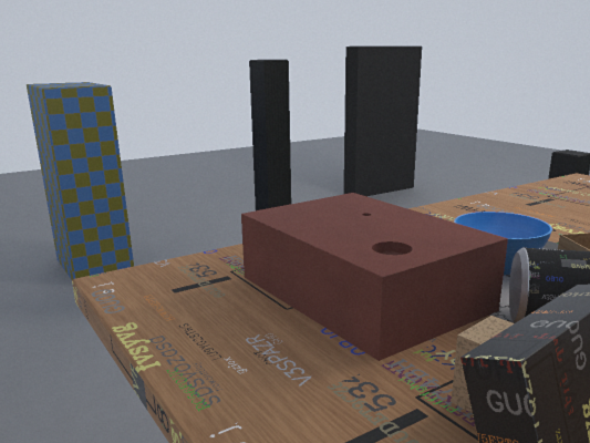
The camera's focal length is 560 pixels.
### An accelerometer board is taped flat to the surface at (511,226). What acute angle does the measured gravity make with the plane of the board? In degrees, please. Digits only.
23

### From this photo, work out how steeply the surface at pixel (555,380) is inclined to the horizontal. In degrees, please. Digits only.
70

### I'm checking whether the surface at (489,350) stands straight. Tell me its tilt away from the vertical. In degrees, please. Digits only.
70

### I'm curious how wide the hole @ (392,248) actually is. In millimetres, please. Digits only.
33

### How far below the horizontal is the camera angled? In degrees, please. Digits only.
17

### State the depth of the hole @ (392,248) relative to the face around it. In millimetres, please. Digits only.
9

